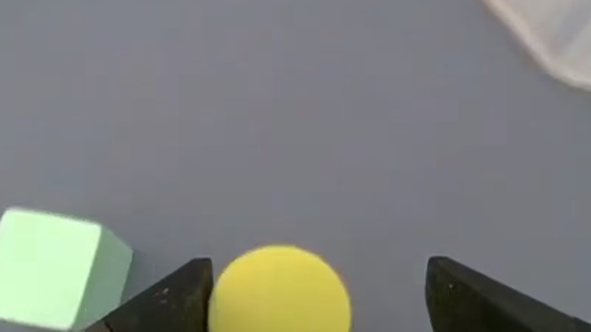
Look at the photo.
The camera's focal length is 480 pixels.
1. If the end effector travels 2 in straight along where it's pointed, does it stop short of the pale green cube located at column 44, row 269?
no
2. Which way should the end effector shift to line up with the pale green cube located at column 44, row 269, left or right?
left
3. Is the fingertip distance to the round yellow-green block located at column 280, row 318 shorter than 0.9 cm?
no
